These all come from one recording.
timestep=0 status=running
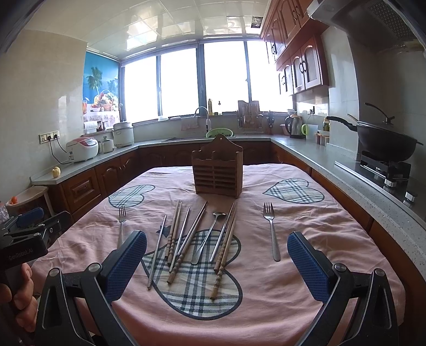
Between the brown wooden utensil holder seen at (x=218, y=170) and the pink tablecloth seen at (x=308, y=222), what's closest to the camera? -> the pink tablecloth
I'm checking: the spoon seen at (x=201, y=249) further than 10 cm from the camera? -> yes
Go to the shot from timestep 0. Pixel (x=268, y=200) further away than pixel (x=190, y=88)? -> no
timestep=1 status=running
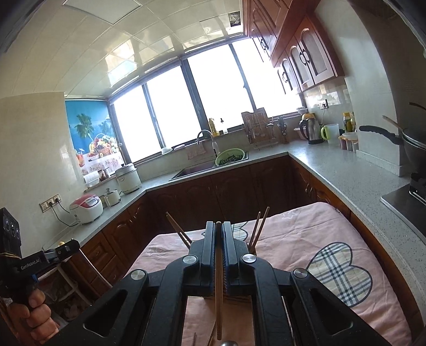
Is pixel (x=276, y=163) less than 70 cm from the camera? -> no
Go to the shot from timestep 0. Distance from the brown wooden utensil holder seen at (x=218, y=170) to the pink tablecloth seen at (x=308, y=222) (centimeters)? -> 29.2 cm
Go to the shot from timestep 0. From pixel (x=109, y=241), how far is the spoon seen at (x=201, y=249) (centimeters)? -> 22.1 cm
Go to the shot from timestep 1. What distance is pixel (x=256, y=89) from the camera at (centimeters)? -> 187.0 cm
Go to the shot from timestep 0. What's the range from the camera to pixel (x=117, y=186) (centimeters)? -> 139.0 cm
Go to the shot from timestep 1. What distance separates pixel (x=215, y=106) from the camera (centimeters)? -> 202.1 cm
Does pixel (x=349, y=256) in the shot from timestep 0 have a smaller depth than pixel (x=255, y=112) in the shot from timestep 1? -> yes
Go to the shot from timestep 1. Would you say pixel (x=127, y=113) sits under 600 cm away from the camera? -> yes
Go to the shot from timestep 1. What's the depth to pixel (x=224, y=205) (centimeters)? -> 154.3 cm
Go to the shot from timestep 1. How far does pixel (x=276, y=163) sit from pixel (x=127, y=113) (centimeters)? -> 223.4 cm
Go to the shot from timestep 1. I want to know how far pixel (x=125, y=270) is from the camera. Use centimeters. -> 106.0 cm
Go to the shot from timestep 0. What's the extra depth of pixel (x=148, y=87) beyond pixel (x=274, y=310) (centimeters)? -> 210.1 cm
